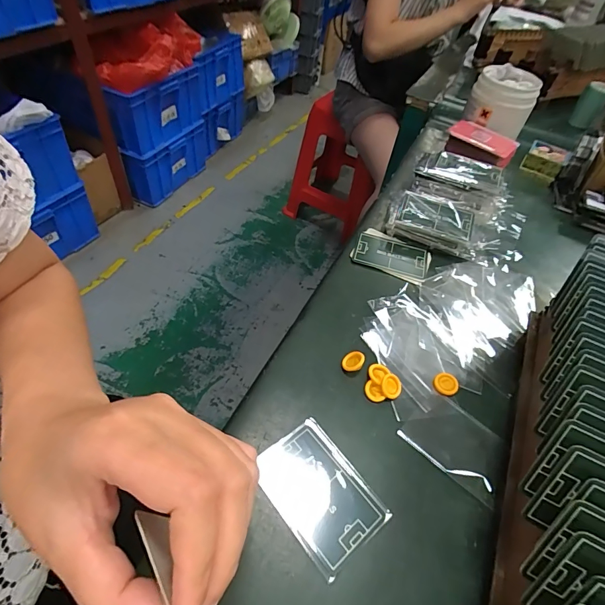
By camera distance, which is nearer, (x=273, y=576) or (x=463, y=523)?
(x=273, y=576)

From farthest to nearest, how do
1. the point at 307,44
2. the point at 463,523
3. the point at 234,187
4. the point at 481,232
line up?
the point at 307,44, the point at 234,187, the point at 481,232, the point at 463,523

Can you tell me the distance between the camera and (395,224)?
1.459 ft

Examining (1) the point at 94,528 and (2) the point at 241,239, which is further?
(2) the point at 241,239

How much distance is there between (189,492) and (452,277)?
0.356 m

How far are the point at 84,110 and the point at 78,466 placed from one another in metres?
1.523

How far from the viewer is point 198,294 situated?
1.337 metres

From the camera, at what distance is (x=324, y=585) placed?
236mm

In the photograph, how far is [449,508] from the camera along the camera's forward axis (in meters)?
0.273

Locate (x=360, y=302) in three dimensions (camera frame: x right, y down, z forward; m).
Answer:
(0.059, 0.000, 0.389)

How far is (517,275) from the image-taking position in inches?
17.32

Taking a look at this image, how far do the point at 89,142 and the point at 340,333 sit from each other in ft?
4.906

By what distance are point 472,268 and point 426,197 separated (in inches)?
4.45

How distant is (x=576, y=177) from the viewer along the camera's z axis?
1.871 feet

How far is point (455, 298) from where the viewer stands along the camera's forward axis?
39.3cm

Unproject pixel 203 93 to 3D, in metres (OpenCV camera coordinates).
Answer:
(-0.432, -0.911, 1.658)

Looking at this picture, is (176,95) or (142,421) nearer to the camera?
(142,421)

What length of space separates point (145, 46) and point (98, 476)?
1627mm

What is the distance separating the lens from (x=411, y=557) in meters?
0.253

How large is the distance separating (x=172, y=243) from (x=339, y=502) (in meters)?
1.390

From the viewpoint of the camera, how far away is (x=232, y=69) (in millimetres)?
1796

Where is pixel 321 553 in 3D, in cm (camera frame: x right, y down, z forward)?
(1.2, 16.2, 24.6)

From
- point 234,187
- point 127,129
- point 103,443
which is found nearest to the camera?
point 103,443
